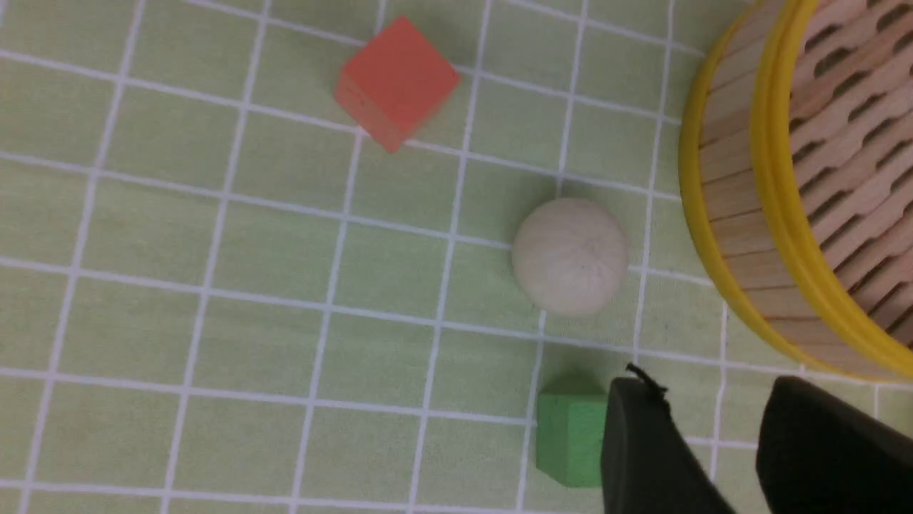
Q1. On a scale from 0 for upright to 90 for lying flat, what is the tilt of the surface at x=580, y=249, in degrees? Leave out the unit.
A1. 74

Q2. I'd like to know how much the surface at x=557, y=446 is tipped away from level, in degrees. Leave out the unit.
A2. 89

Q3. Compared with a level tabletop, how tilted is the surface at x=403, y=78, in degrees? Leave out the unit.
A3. 2

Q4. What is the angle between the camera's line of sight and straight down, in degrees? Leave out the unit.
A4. 17

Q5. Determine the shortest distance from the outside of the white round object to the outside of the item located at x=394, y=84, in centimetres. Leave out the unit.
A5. 6.0

